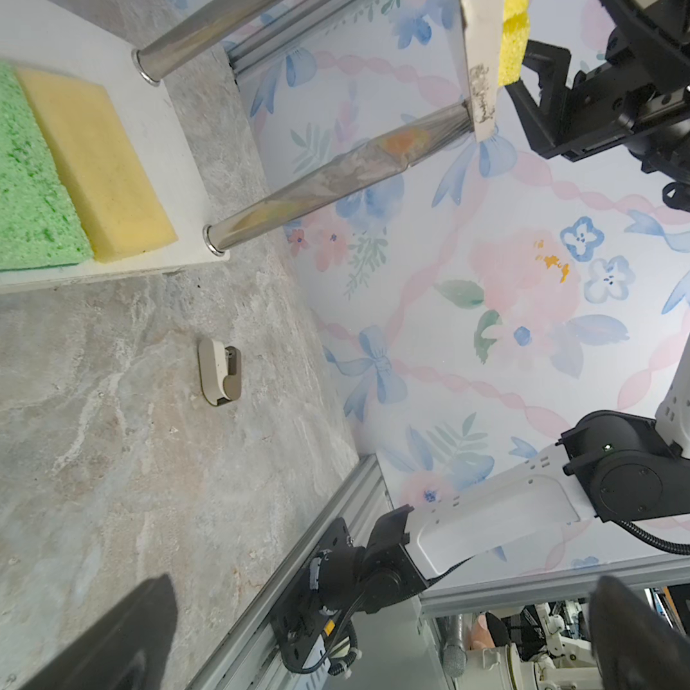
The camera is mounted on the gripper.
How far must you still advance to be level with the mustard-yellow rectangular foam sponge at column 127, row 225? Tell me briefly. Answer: Around 251 millimetres forward.
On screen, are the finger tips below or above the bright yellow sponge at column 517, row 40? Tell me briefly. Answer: The finger tips appear below the bright yellow sponge at column 517, row 40 in the photo.
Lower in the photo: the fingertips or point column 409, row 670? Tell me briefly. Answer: In the photo, point column 409, row 670 appears lower than the fingertips.
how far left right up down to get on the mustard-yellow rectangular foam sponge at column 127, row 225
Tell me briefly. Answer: 182 millimetres to the left and 23 millimetres up.
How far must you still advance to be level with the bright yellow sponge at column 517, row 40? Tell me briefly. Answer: Still 185 millimetres.
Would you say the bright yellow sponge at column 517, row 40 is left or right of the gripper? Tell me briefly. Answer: Right.
